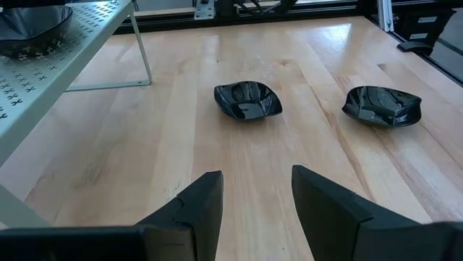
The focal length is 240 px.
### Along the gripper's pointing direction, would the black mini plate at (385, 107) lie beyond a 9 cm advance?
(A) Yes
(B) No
(A) Yes

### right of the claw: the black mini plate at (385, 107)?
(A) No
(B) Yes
(B) Yes

